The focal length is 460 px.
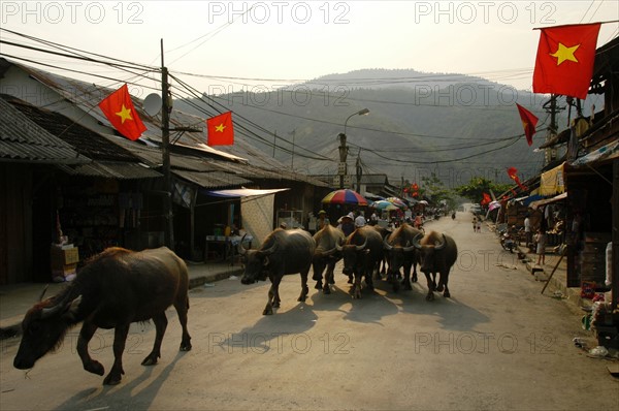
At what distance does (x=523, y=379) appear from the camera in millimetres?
5758

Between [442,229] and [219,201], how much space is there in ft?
91.3

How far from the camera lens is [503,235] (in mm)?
25594

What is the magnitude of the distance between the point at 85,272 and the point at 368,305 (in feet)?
20.8

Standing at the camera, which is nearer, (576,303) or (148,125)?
(576,303)

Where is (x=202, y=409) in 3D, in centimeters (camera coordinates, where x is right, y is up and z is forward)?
(-114, -218, 492)

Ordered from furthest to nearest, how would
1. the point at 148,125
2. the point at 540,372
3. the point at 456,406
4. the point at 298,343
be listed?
the point at 148,125 → the point at 298,343 → the point at 540,372 → the point at 456,406

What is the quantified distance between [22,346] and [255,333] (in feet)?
12.4

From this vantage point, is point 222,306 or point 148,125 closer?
point 222,306

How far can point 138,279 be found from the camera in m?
5.85

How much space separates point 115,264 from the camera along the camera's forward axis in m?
5.69

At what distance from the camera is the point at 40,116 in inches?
554

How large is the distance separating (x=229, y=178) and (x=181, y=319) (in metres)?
11.4

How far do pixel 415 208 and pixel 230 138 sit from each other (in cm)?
4955

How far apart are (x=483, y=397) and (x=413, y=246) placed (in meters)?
6.96

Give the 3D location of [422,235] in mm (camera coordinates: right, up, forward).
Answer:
(3075, -828, 12547)

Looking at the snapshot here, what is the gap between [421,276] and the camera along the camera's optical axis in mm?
15211

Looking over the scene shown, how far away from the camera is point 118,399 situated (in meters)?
5.20

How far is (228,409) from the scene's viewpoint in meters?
4.91

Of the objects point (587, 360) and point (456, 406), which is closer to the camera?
point (456, 406)

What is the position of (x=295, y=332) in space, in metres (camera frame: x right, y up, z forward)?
(-0.24, -2.19, 7.98)

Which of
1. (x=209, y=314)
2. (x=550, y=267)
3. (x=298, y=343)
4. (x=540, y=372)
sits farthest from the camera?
(x=550, y=267)

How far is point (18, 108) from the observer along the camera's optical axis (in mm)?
13438
